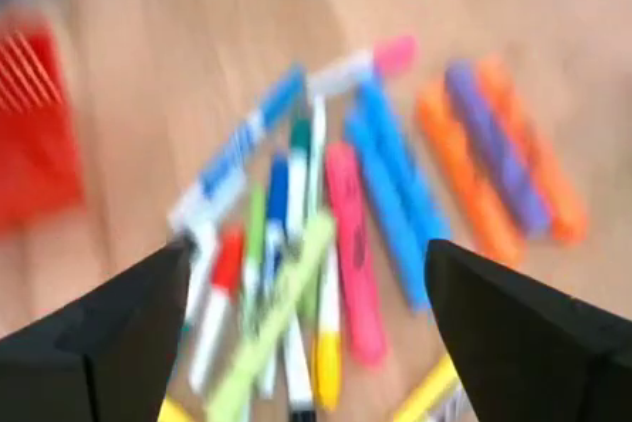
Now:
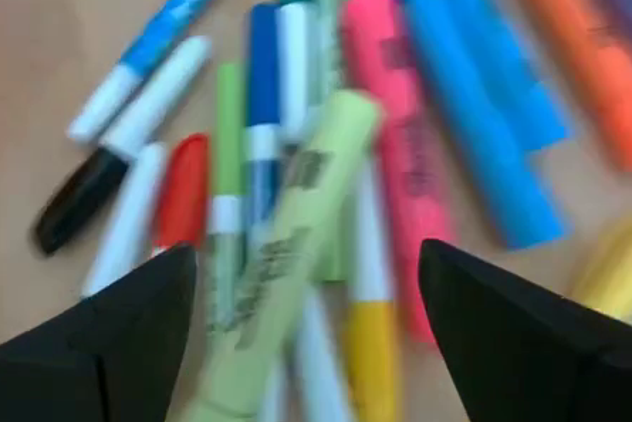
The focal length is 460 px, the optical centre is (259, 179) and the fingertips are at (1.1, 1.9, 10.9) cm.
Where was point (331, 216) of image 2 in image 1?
[308, 279]
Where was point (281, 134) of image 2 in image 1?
[286, 231]
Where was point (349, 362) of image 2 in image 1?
[315, 360]
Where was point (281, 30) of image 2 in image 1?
[290, 169]
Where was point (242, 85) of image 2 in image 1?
[264, 201]
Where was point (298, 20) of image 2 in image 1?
[300, 164]
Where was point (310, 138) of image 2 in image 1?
[300, 234]
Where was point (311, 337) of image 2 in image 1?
[293, 344]
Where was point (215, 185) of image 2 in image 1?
[246, 259]
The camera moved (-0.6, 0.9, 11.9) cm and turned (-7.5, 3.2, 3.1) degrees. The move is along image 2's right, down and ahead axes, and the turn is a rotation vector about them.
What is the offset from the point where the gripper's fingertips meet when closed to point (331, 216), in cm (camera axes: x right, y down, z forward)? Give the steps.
Same point in image 1: (308, 279)
Lens distortion: small
Corrected for the turn = (308, 279) rotated by (7.5, -3.2, -3.1) degrees = (285, 215)
Disparity in x = 285 - 331 = -46 px
Pixels from centre = 285 - 259 = 26 px
Depth = (focal length · move right - pixels from centre · move ahead) / disparity = (460 · (-0.6) - 26 · 11.9) / (-46) = (-276 - 309.4) / (-46) = -585.4 / (-46) = 12.7 cm
Right of the camera = (x - centre x) · depth / focal length = (331 - 259) · 12.7 / 460 = 2.0 cm
Down from the camera = (y - centre y) · depth / focal length = (216 - 179) · 12.7 / 460 = 1.0 cm
Offset = (right, down, depth) - fingertips = (2.0, 1.0, 12.7) - (1.1, 1.9, 10.9) = (0.9, -0.9, 1.8) cm
If I closed now, would that point be between the fingertips? no
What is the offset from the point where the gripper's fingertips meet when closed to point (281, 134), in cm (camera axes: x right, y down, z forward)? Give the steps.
Same point in image 1: (286, 231)
Lens distortion: small
Corrected for the turn = (286, 231) rotated by (7.5, -3.2, -3.1) degrees = (261, 170)
Disparity in y = 170 - 134 = 36 px
Pixels from centre = 170 - 179 = -9 px
Depth = (focal length · move down - pixels from centre · move ahead) / disparity = (460 · 0.9 - (-9) · 11.9) / 36 = (414 - (-107.1)) / 36 = 521.1 / 36 = 14.5 cm
Right of the camera = (x - centre x) · depth / focal length = (281 - 259) · 14.5 / 460 = 0.7 cm
Down from the camera = (y - centre y) · depth / focal length = (134 - 179) · 14.5 / 460 = -1.4 cm
Offset = (right, down, depth) - fingertips = (0.7, -1.4, 14.5) - (1.1, 1.9, 10.9) = (-0.4, -3.3, 3.6) cm
If I closed now, would that point be between the fingertips? no
